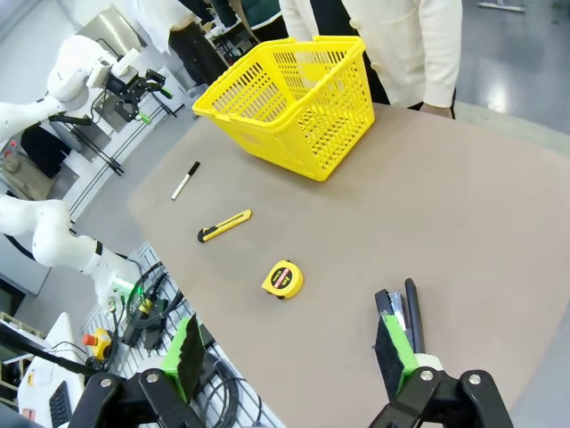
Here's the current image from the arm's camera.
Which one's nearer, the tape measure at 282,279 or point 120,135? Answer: The tape measure at 282,279
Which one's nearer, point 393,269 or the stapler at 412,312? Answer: The stapler at 412,312
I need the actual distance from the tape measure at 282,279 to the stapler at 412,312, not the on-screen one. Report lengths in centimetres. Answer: 21.8 centimetres
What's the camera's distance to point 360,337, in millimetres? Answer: 422 millimetres
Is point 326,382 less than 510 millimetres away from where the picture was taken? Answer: Yep
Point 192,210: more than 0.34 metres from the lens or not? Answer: Yep
